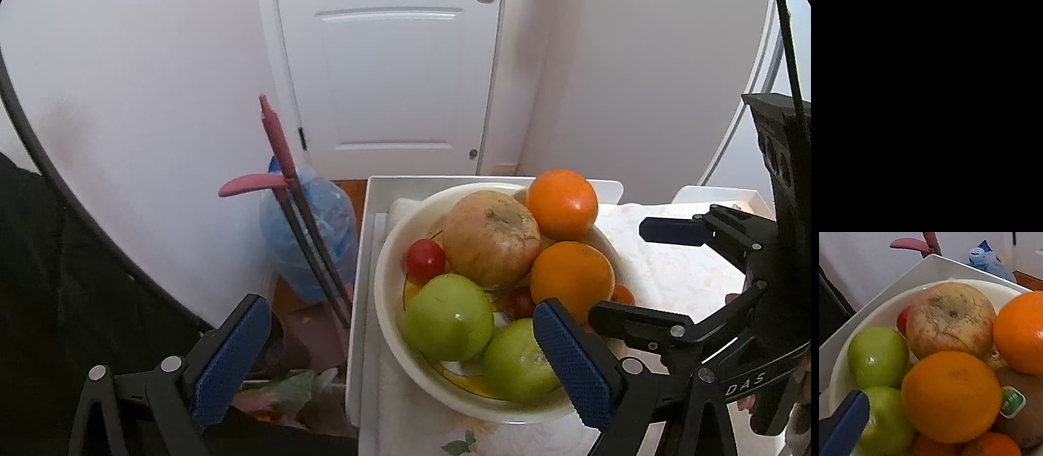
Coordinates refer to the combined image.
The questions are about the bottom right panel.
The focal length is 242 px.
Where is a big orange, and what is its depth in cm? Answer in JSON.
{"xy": [951, 397], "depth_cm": 12.2}
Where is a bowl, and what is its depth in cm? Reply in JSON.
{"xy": [838, 372], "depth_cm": 18.9}
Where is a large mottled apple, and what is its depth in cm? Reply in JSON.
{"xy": [951, 320], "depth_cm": 16.8}
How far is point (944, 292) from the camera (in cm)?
18.2
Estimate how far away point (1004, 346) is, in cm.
15.7
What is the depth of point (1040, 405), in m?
0.142
